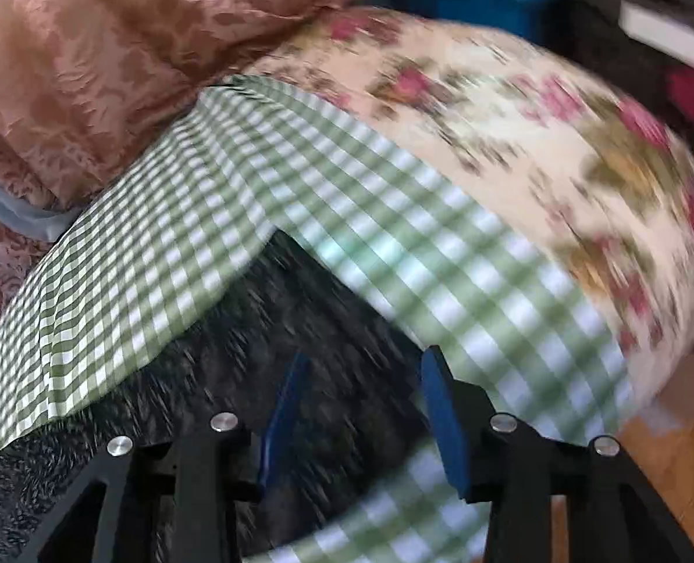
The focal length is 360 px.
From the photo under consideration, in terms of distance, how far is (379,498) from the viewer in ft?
0.479

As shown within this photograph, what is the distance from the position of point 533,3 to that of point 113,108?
1.808ft

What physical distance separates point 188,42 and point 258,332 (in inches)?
17.01

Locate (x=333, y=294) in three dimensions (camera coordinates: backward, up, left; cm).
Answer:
(-21.3, -0.8, 0.8)

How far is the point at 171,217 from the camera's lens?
33.1 cm

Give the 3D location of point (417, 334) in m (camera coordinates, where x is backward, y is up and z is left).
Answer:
(-0.175, -0.027, -0.035)

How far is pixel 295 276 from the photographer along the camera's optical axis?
9.16 inches

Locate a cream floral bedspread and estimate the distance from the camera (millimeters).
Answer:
(563,141), 205 millimeters

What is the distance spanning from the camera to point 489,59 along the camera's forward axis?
0.263m

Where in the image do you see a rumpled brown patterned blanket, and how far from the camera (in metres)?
(144, 54), 0.343 metres

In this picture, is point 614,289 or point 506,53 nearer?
point 614,289

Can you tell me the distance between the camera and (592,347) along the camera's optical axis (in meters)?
0.145

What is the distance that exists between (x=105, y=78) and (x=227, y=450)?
1.570ft

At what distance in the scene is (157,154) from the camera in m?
0.421

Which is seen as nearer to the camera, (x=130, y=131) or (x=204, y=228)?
(x=204, y=228)

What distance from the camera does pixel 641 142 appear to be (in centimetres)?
18.0

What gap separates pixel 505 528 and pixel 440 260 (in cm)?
15.8

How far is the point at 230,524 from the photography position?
0.171ft

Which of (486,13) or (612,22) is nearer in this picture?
(612,22)
